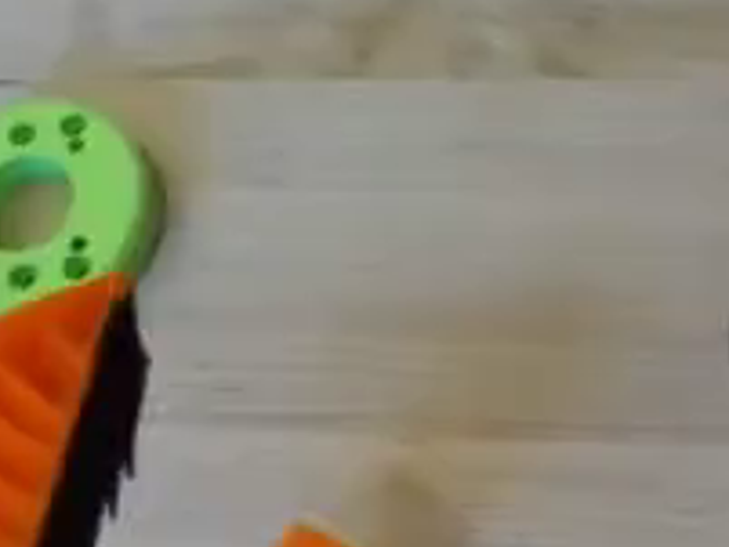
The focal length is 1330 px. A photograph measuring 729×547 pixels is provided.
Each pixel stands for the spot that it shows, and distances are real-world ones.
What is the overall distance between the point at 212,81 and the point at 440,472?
0.582 feet

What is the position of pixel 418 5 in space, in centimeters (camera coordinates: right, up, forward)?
(2.1, 10.4, 50.9)

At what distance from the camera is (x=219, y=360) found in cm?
46.7

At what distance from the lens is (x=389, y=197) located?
480mm

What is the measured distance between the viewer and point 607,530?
1.393 ft

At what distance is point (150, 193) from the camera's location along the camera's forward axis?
48.2 cm

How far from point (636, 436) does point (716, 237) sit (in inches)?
3.01

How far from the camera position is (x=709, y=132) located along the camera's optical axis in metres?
0.47

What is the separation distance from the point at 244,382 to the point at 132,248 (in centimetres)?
6.2

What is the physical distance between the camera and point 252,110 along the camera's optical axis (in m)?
0.50

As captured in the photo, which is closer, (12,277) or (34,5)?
(12,277)

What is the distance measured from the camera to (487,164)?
47.9 centimetres

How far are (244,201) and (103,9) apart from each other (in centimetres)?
10.8

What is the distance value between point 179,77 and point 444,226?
4.84 inches

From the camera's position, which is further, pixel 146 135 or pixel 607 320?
pixel 146 135

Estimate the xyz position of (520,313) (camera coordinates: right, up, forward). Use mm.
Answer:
(54, -13, 456)

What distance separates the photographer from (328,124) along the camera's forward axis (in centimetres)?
49.5

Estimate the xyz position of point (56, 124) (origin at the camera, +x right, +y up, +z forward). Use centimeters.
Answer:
(-11.3, 5.5, 49.0)

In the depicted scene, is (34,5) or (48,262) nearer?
(48,262)

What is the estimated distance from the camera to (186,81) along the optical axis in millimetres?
512

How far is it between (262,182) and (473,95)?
0.277 ft
